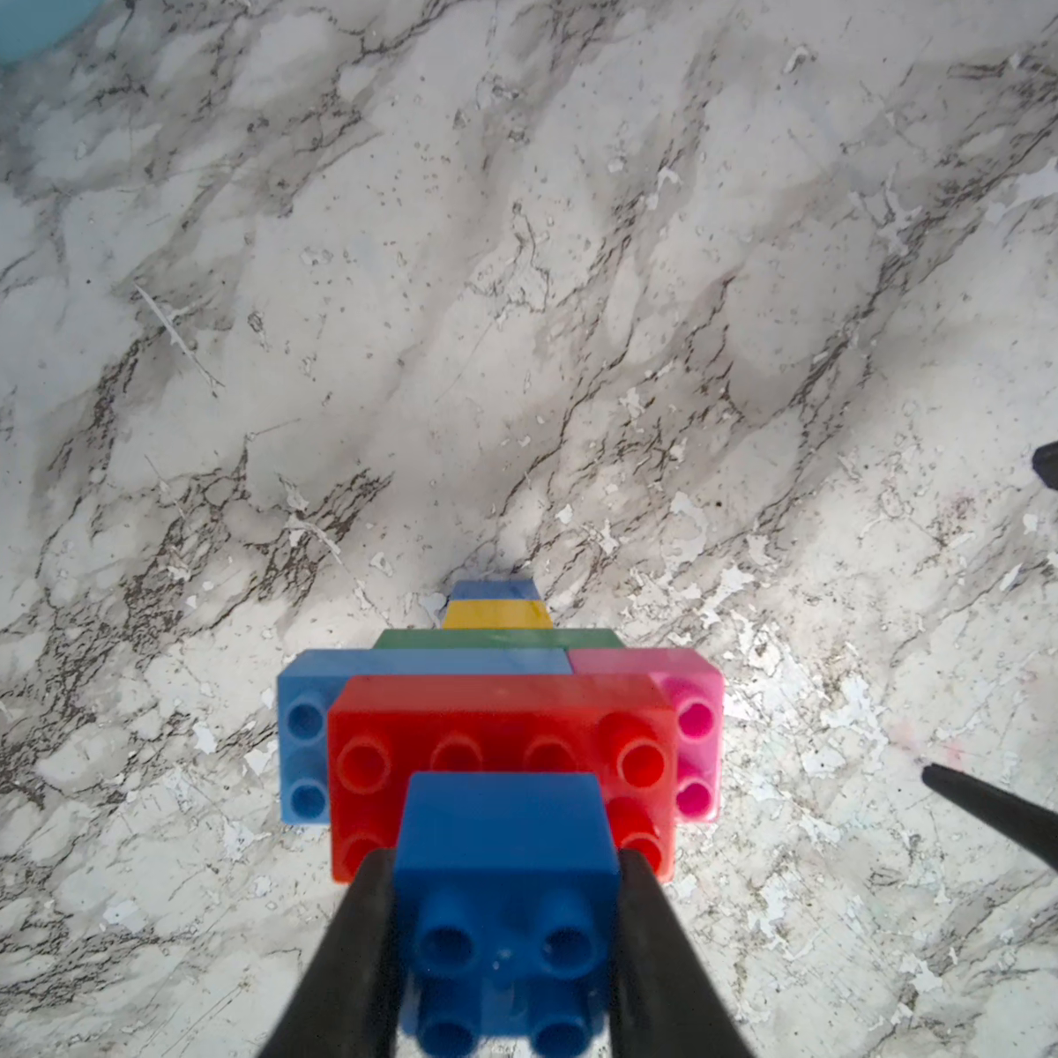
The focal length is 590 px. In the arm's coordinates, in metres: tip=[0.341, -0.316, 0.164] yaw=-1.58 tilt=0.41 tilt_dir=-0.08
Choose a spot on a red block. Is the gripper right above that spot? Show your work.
Red block: pixel (408, 725)
Spot straight below the gripper: (490, 875)
Offset right in the picture ≈ -0.013 m
Offset up in the picture ≈ 0.022 m
Picture right, in the arm's axes = (cos(yaw), sin(yaw)) = (cos(-1.58), sin(-1.58)) = (-0.009, -1.000)
Picture up, in the arm's axes = (-sin(yaw), cos(yaw)) = (1.000, -0.009)
Move = offset right × picture right + offset up × picture up = -0.013 × (-0.009, -1.000) + 0.022 × (1.000, -0.009) = (0.022, 0.013) m
Goal = tip + move = (0.341, -0.316) + (0.022, 0.013) = (0.363, -0.303) m
Distance to move = √(0.022² + 0.013²) = 0.026 m
Lined up (within 0.02 m)? 0.026 ≥ 0.02, so no
